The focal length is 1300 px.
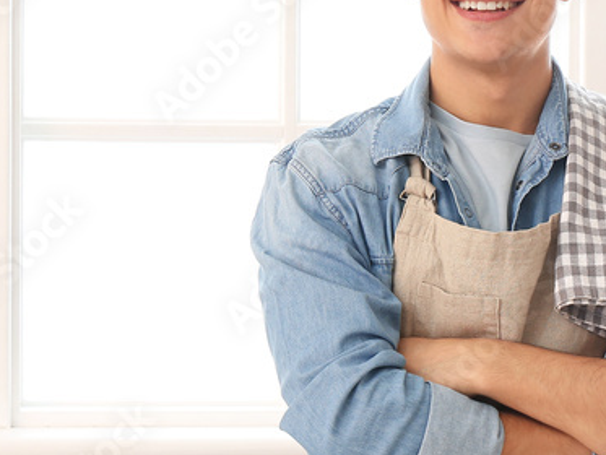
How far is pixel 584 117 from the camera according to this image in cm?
143

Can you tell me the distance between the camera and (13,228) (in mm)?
2086

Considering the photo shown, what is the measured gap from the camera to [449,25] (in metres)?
1.38

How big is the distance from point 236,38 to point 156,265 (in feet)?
1.33

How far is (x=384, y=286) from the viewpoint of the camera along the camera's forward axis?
1.34 metres

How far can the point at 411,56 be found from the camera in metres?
2.27

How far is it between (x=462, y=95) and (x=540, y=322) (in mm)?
256

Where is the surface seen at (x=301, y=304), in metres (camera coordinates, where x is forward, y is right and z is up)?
(1.31, 0.00, -0.08)

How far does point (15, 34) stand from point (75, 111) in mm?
162

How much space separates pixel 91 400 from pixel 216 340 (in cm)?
23

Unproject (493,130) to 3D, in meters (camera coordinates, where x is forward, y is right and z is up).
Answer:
(1.43, 0.20, 0.10)

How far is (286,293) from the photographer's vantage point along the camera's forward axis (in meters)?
1.33

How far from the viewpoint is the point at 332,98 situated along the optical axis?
225 centimetres

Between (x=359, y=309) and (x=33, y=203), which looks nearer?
(x=359, y=309)

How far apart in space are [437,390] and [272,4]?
3.59ft

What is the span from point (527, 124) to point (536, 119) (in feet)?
0.05

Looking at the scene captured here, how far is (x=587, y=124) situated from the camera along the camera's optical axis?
4.68 ft

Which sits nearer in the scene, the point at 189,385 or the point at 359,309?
the point at 359,309

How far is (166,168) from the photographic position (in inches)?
86.7

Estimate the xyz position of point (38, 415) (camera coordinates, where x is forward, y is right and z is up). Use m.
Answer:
(2.10, -0.43, -0.31)
